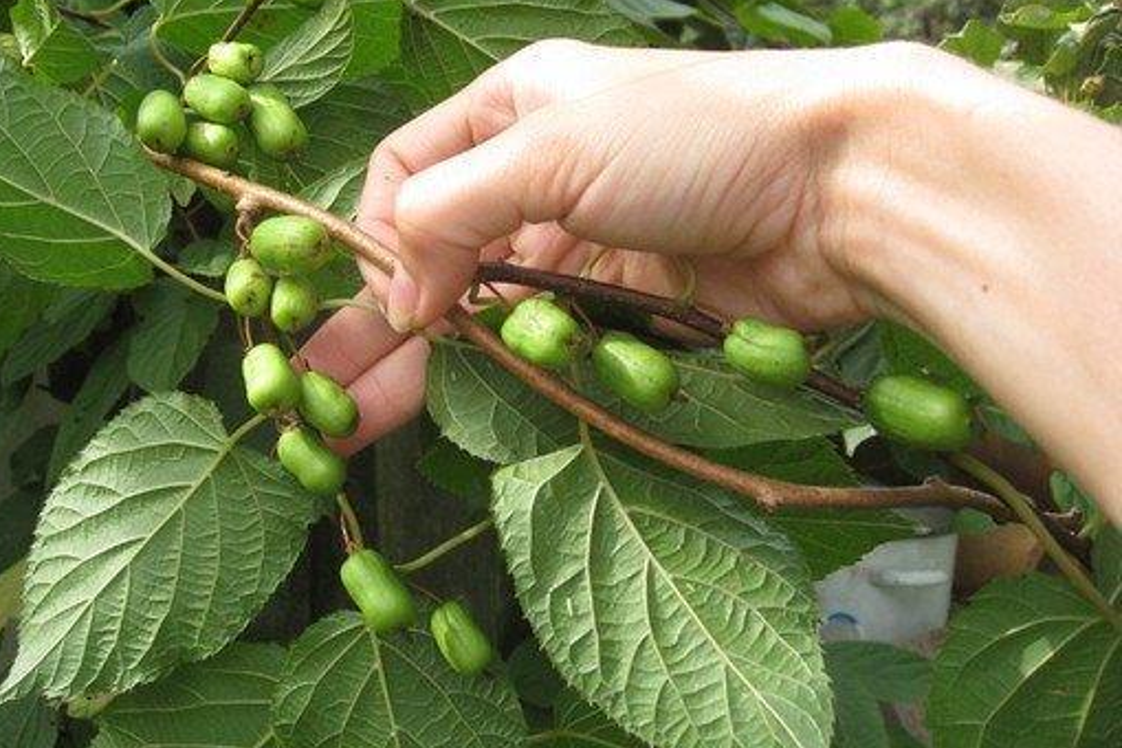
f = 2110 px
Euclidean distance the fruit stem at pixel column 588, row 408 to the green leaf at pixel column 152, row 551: 11.9cm
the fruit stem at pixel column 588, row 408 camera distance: 53.6cm
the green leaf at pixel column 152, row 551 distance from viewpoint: 54.9cm
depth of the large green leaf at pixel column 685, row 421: 54.4cm
